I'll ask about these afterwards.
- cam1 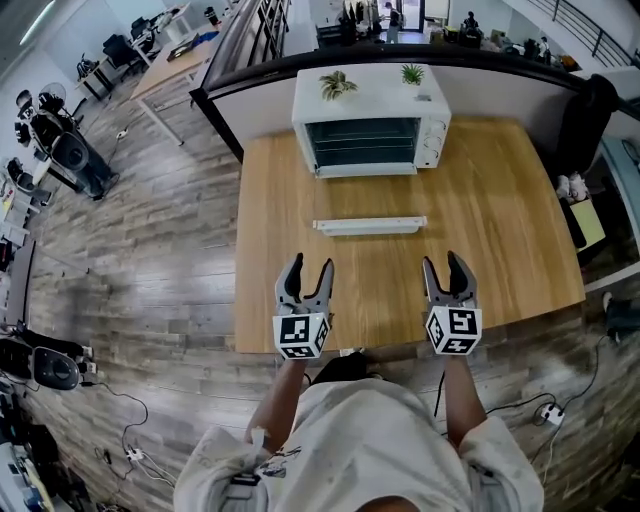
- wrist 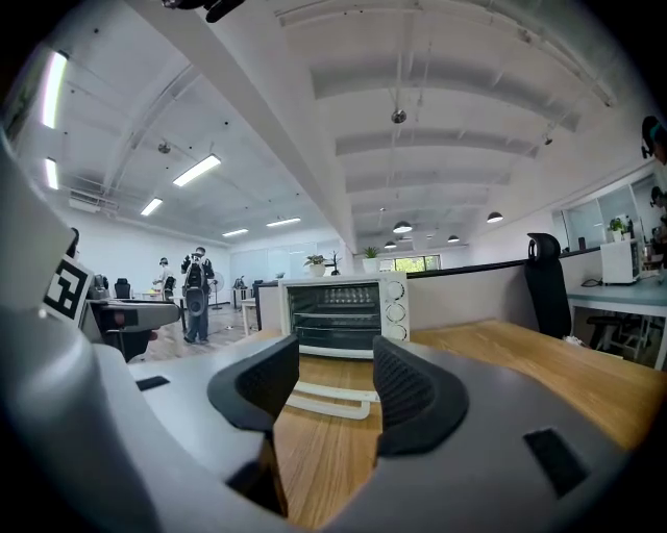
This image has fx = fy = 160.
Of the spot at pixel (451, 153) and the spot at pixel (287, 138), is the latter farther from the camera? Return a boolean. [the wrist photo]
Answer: False
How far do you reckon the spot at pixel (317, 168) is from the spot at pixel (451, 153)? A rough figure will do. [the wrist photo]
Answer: It comes to 3.2 metres.
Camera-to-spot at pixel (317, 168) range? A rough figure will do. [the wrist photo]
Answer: Approximately 1.8 metres.
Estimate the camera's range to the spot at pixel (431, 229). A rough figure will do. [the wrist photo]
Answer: 5.5 metres.
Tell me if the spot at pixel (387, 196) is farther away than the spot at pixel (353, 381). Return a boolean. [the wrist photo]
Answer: True
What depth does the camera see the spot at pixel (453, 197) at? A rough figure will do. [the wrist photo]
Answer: About 4.1 metres.
